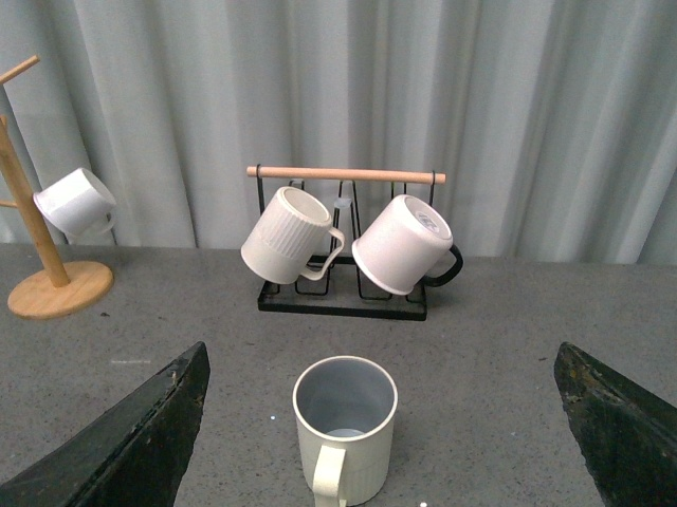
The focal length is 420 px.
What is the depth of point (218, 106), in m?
0.60
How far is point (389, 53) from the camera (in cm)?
58.7
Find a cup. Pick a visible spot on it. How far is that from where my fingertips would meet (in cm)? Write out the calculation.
Where the fingertips would meet: pixel (372, 353), depth ≈ 10.0 cm
Cup: pixel (344, 396), depth ≈ 38.5 cm
Forward = object depth - fingertip depth = 38.5 - 10.0 = 28.5 cm
Right of the fingertips ≈ -0.3 cm
Down from the fingertips ≈ 10.4 cm
Straight-line distance = sqrt(forward^2 + right^2 + down^2) = sqrt(28.5^2 + (-0.3)^2 + 10.4^2) = 30.3 cm
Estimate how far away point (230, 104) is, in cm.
59.0
